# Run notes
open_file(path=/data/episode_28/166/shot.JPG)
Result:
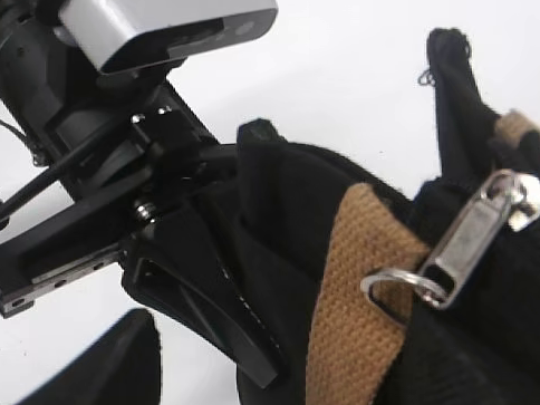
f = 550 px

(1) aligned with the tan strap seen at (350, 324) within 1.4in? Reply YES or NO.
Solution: YES
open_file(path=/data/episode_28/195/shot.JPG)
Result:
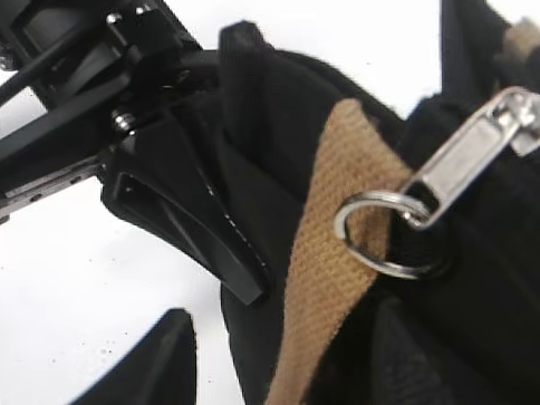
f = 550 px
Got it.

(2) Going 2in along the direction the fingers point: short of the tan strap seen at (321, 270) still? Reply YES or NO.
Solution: NO
